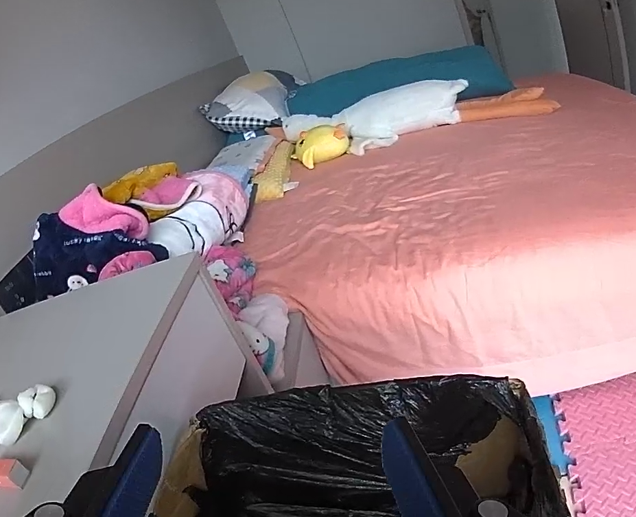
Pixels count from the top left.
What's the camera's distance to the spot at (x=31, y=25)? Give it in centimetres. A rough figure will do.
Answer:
85 cm
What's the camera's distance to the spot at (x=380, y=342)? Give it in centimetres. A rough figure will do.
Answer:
90 cm
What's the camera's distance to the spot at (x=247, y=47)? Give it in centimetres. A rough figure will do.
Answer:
267 cm
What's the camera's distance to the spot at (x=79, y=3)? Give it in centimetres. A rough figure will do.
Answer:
108 cm
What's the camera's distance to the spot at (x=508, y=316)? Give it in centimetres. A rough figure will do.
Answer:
84 cm
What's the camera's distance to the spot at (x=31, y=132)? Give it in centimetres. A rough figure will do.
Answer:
83 cm
